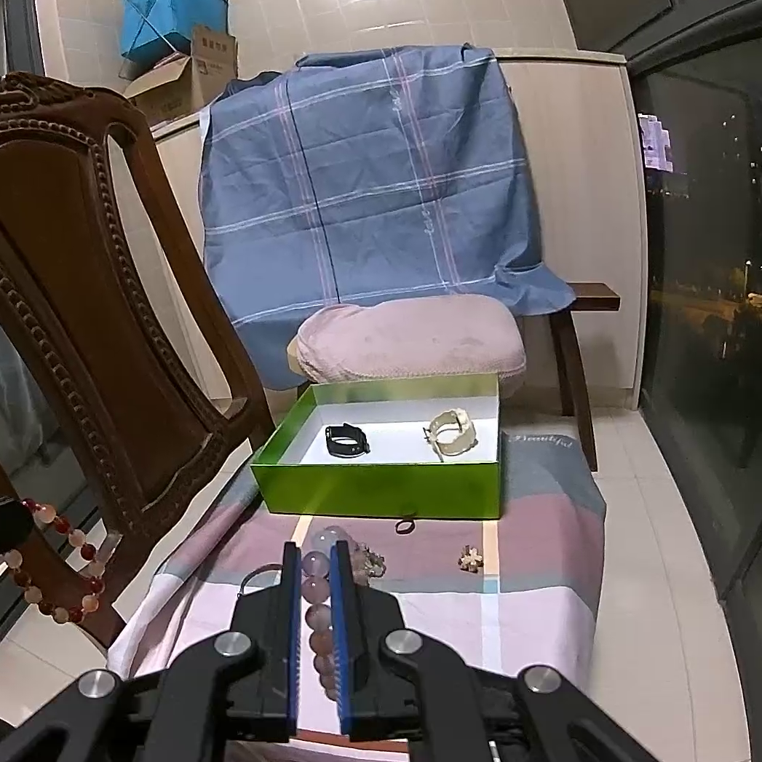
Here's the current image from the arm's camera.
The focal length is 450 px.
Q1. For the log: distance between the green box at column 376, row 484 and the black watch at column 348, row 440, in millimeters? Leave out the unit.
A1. 162

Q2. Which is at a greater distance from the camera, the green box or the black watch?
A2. black watch

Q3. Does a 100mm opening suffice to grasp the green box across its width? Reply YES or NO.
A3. NO.

